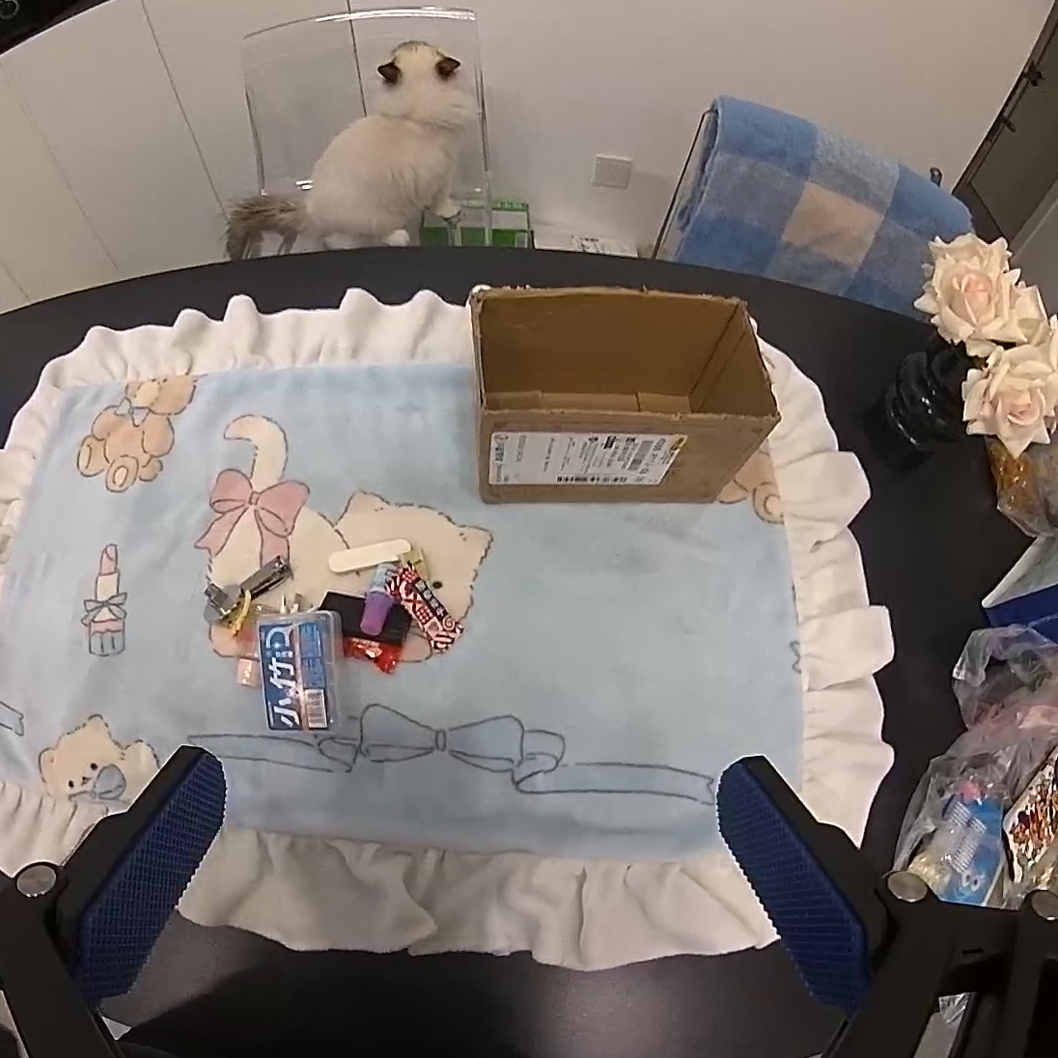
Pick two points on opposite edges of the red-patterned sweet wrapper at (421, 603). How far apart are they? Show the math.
Actual span ≈ 6.5 cm
Edges: (396, 572), (452, 642)
Span in pixels = √((452 - 396)² + (642 - 572)²) = 90 px
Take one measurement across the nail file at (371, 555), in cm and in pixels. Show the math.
Actual span ≈ 6.5 cm
Edges: (328, 565), (410, 547)
Span in pixels = √((410 - 328)² + (565 - 547)²) = 84 px
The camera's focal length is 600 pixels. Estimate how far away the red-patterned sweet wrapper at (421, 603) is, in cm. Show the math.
Distance from the camera = focal length · actual span / span in pixels = 600 · 6.5 / 90 = 43.3 cm
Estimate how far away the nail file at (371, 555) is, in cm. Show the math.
Distance from the camera = focal length · actual span / span in pixels = 600 · 6.5 / 84 = 46.4 cm
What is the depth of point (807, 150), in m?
0.513
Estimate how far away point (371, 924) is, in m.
0.369
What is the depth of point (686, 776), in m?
0.397
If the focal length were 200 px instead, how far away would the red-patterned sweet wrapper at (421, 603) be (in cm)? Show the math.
Distance from the camera = focal length · actual span / span in pixels = 200 · 6.5 / 90 = 14.4 cm
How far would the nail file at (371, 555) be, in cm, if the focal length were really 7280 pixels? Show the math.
Distance from the camera = focal length · actual span / span in pixels = 7280 · 6.5 / 84 = 563.3 cm
